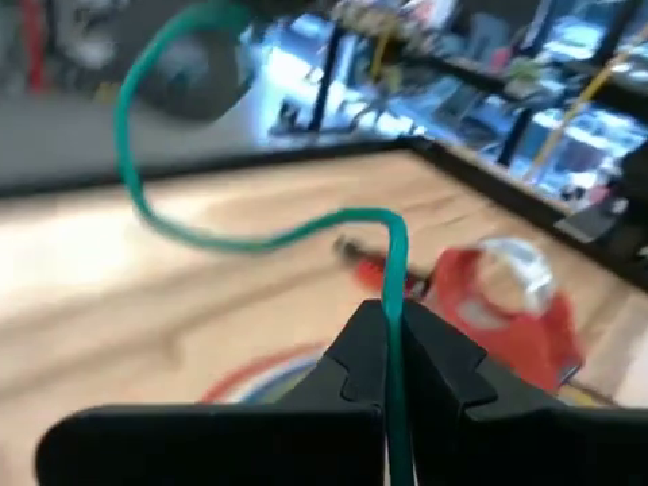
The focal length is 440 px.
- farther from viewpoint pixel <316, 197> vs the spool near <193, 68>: Pixel <316, 197>
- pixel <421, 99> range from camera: 3423 millimetres
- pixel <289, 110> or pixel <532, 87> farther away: Pixel <289, 110>
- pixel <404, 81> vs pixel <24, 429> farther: Pixel <404, 81>
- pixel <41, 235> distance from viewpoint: 358 millimetres
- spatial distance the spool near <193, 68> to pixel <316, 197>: 291 millimetres
